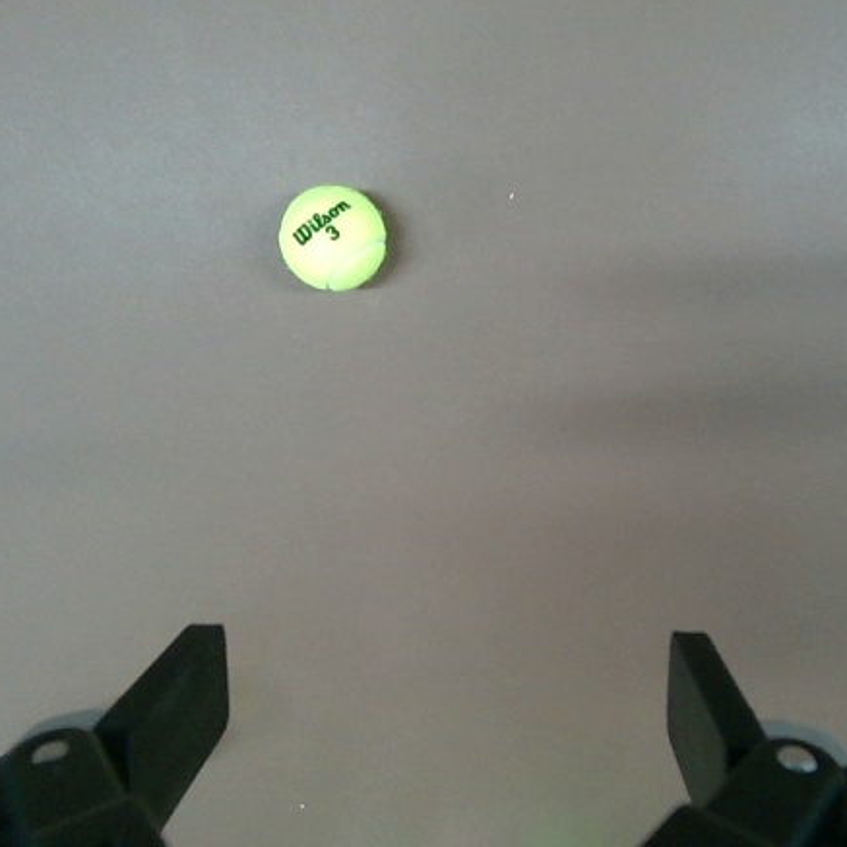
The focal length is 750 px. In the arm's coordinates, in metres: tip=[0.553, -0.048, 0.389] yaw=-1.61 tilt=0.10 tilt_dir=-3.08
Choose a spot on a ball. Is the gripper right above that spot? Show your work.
Ball: pixel (332, 237)
Spot straight below the gripper: (476, 375)
Gap right in the picture ≈ -0.087 m
Gap up in the picture ≈ 0.100 m
Picture right, in the arm's axes = (cos(yaw), sin(yaw)) = (cos(-1.61), sin(-1.61)) = (-0.039, -0.999)
Picture up, in the arm's axes = (-sin(yaw), cos(yaw)) = (0.999, -0.039)
Move = gap right * picture right + gap up * picture up = -0.087 * (-0.039, -0.999) + 0.100 * (0.999, -0.039) = (0.103, 0.083) m
Target = tip + move = (0.553, -0.048) + (0.103, 0.083) = (0.656, 0.035) m
Distance to move = sqrt(0.103^2 + 0.083^2) = 0.132 m
Lined up (within 0.02 m)? 0.132 >= 0.02, so no
